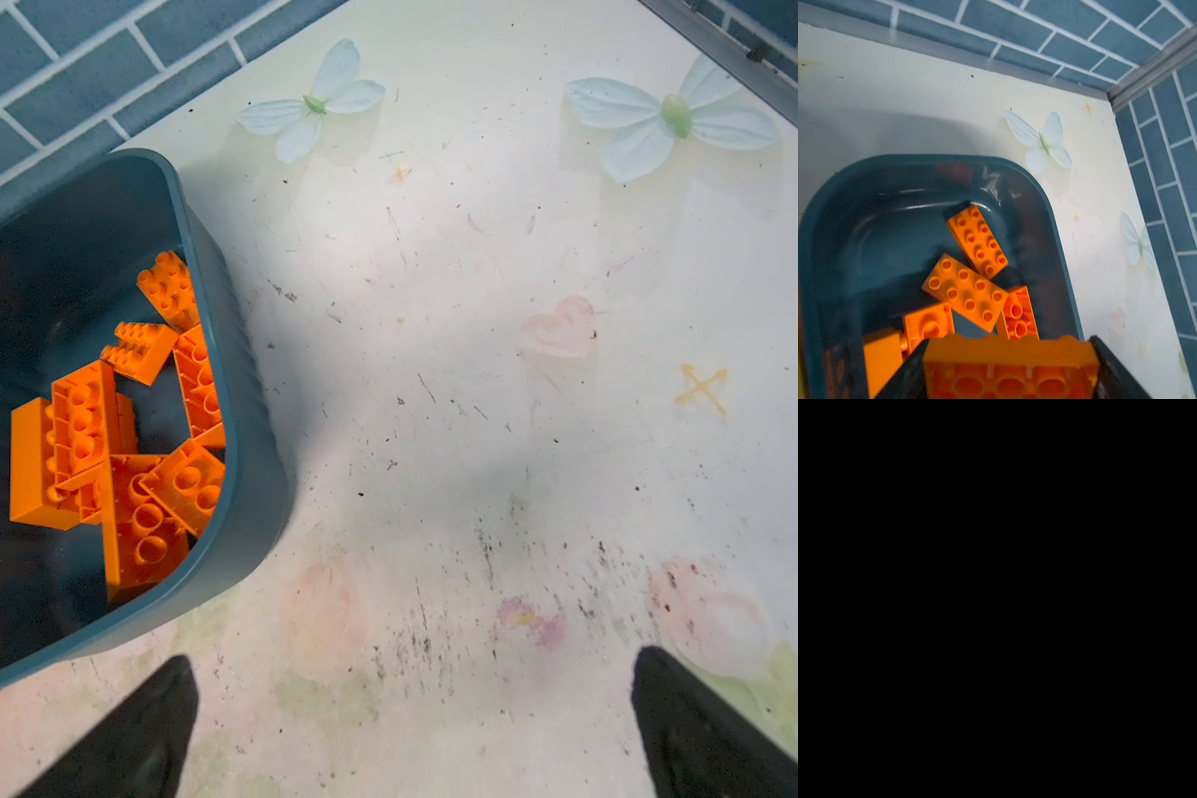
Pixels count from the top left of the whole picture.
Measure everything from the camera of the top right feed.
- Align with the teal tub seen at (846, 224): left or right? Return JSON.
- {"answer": "left"}
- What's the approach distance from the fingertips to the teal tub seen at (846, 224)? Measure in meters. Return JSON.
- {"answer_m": 0.074}
